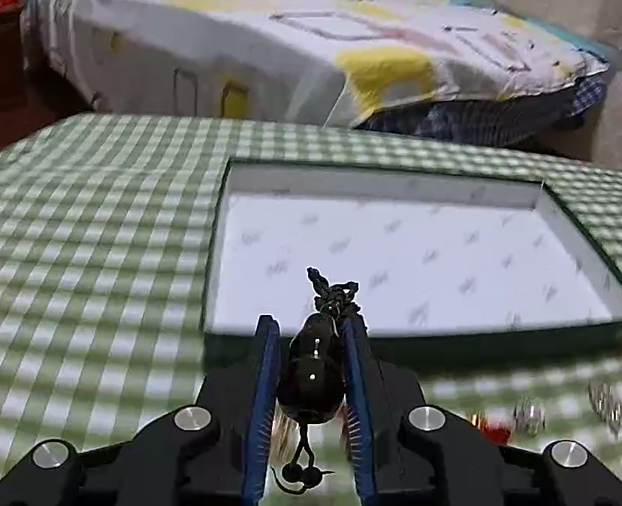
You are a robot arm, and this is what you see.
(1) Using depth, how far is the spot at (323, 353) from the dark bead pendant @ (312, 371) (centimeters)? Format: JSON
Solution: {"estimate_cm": 0.6}
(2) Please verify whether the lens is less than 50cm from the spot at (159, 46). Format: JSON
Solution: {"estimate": false}
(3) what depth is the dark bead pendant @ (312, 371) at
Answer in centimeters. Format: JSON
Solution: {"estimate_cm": 10.5}
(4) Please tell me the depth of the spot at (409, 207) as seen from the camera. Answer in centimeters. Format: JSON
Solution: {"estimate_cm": 43.6}
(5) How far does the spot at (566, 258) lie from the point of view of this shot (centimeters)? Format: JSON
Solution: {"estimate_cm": 39.6}
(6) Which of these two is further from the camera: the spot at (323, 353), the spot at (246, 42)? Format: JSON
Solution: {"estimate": "spot at (246, 42)"}
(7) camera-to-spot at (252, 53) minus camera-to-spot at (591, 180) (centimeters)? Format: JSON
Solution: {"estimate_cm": 12.5}
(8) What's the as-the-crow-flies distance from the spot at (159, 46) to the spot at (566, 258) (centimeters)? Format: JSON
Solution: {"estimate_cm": 90.2}
